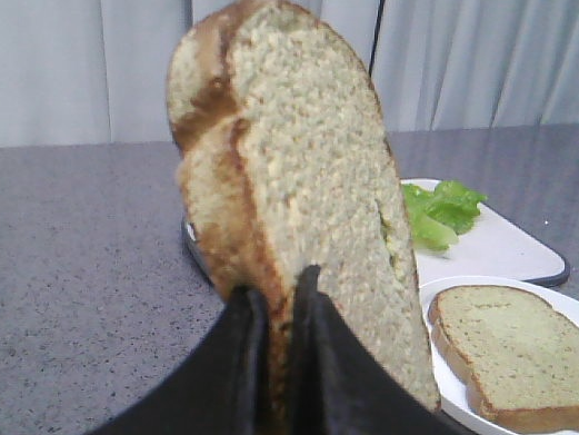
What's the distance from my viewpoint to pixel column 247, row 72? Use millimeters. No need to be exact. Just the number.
121

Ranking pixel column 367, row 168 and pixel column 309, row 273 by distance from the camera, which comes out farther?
pixel column 367, row 168

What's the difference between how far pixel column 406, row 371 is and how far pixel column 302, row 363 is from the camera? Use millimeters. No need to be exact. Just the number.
66

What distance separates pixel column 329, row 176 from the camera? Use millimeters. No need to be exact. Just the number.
144

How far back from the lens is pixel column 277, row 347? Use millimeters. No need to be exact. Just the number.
111

